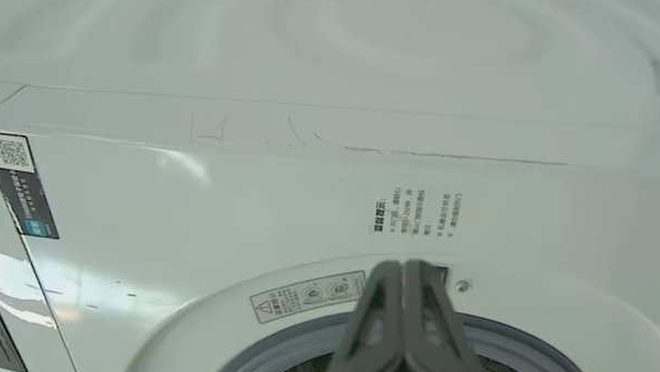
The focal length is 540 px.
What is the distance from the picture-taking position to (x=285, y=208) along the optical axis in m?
0.307

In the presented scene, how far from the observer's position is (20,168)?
1.025 ft

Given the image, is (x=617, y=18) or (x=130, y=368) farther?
(x=617, y=18)

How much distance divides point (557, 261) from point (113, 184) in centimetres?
25.5

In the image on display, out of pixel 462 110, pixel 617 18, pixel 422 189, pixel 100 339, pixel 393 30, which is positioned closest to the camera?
pixel 422 189

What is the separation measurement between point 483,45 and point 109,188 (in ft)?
1.019

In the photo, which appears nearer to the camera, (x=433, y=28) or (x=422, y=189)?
(x=422, y=189)

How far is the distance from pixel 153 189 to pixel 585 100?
0.922ft

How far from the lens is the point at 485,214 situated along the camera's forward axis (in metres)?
0.297

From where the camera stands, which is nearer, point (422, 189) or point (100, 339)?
point (422, 189)

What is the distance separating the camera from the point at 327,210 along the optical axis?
305 mm

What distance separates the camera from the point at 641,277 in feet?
1.016

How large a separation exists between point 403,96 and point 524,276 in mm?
140

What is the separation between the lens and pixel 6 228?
0.337m

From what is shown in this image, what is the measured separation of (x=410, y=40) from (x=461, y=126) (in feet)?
0.531

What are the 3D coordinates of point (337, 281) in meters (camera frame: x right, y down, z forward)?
(0.005, 0.063, 0.358)

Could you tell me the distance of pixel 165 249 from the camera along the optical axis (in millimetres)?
331

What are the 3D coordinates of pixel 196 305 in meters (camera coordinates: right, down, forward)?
(-0.087, 0.079, 0.363)

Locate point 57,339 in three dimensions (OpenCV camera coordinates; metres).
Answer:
(-0.187, 0.106, 0.387)

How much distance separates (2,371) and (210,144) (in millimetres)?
276

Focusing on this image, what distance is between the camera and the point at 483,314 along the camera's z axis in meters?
0.364

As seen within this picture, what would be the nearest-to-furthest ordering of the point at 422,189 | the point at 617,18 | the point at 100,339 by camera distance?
the point at 422,189 < the point at 100,339 < the point at 617,18

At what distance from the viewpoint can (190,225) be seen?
0.319 m
